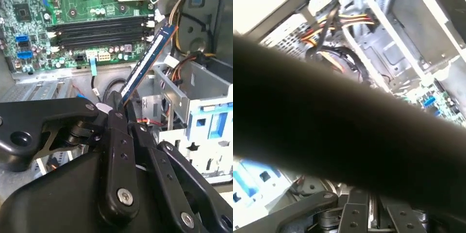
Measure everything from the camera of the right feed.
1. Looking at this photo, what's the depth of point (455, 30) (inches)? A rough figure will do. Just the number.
7
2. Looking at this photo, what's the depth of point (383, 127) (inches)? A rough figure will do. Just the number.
5
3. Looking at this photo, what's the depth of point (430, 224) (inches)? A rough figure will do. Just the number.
5
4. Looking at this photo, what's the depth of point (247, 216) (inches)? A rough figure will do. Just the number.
9
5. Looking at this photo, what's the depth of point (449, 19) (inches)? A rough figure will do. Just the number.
7
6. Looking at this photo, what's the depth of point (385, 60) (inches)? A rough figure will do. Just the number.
14
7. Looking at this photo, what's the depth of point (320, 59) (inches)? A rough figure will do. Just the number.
13
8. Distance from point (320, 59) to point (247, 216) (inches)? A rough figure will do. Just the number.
10
